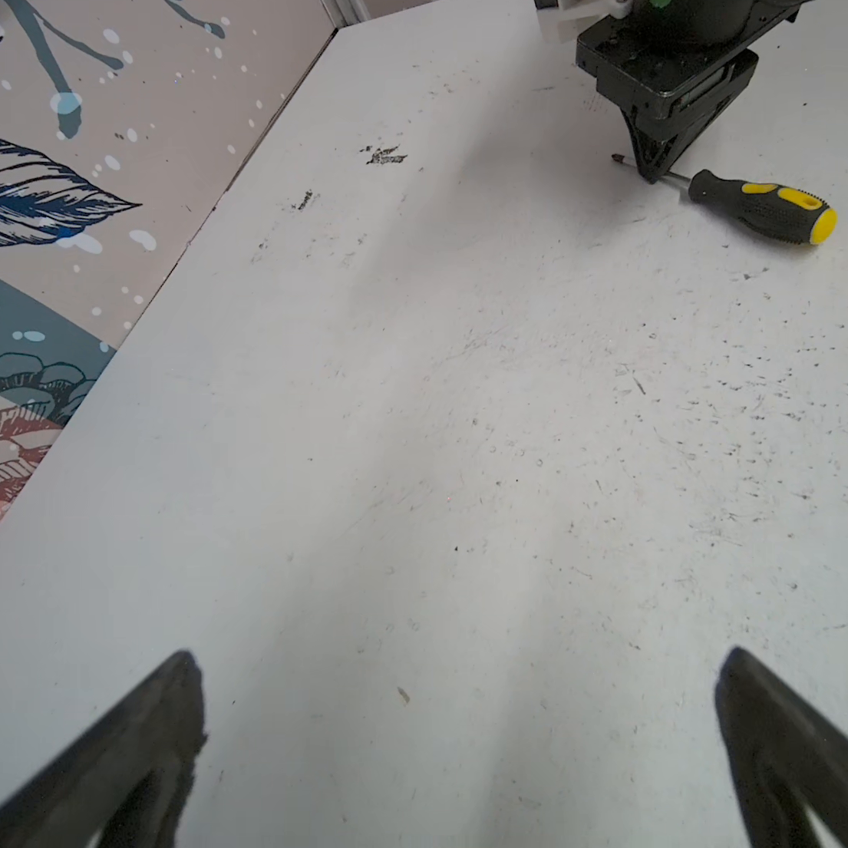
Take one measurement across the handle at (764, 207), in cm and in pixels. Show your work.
Actual size ≈ 8.4 cm
Edge pixels: (688, 187), (834, 227)
Size in the image = sqrt((834 - 688)^2 + (227 - 187)^2) = 151 px
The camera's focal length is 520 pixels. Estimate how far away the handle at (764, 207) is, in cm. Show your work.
Depth = focal length * actual size / size in the image = 520 * 8.4 / 151 = 28.9 cm
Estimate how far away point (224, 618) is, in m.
0.31
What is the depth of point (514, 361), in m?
0.32
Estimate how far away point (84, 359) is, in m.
0.53
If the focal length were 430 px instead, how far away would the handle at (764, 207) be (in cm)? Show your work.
Depth = focal length * actual size / size in the image = 430 * 8.4 / 151 = 23.9 cm
